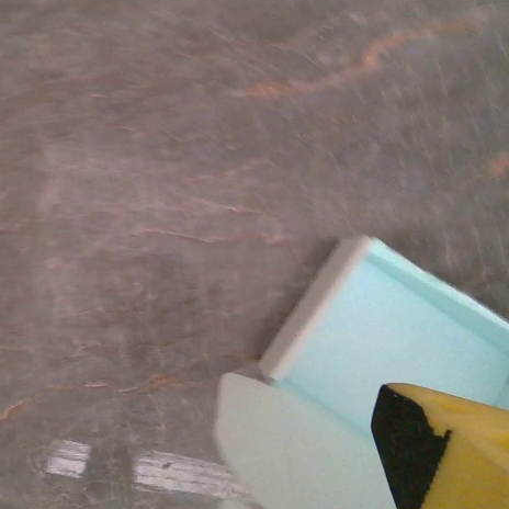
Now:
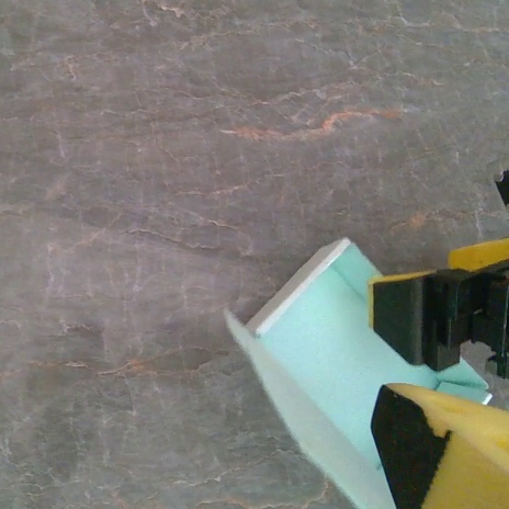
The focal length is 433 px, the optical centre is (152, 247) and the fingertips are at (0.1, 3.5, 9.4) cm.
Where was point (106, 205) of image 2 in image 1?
[106, 208]
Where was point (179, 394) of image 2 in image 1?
[209, 405]
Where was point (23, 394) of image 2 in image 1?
[47, 419]
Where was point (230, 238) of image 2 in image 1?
[253, 225]
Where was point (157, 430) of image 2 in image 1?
[189, 444]
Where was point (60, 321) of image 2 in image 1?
[74, 342]
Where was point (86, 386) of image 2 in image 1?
[109, 406]
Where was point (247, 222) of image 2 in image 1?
[272, 202]
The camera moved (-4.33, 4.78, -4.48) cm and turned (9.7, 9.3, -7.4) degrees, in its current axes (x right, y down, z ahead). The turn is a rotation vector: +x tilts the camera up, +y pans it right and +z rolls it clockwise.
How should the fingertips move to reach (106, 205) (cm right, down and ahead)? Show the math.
In image 1: (106, 208)
Lens distortion: small
Without the rotation = (106, 208) rotated by (-9.7, -9.3, 7.4) degrees = (34, 271)
Disparity in x = 34 - 106 = -72 px
Pixels from centre = 34 - 152 = -118 px
Depth = (focal length · move right - pixels from centre · move ahead) / disparity = (433 · (-4.33) - (-118) · (-4.48)) / (-72) = (-1874.89 - 528.64) / (-72) = -2403.53 / (-72) = 33.4 cm
Right of the camera = (x - centre x) · depth / focal length = (106 - 152) · 33.4 / 433 = -3.5 cm
Down from the camera = (y - centre y) · depth / focal length = (205 - 247) · 33.4 / 433 = -3.2 cm
Offset = (right, down, depth) - fingertips = (-3.5, -3.2, 33.4) - (0.1, 3.5, 9.4) = (-3.6, -6.7, 24.0) cm
Would closing now pinch that exact spot? no
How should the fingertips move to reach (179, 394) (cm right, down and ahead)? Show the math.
In image 1: (209, 405)
Lens distortion: small
Without the rotation = (209, 405) rotated by (-9.7, -9.3, 7.4) degrees = (113, 495)
Disparity in y = 495 - 394 = 101 px
Pixels from centre = 495 - 247 = 248 px
Depth = (focal length · move down - pixels from centre · move ahead) / disparity = (433 · 4.78 - 248 · (-4.48)) / 101 = (2069.74 - (-1111.04)) / 101 = 3180.78 / 101 = 31.5 cm
Right of the camera = (x - centre x) · depth / focal length = (179 - 152) · 31.5 / 433 = 2.0 cm
Down from the camera = (y - centre y) · depth / focal length = (394 - 247) · 31.5 / 433 = 10.7 cm
Offset = (right, down, depth) - fingertips = (2.0, 10.7, 31.5) - (0.1, 3.5, 9.4) = (1.9, 7.2, 22.1) cm
Would closing now pinch that exact spot? no
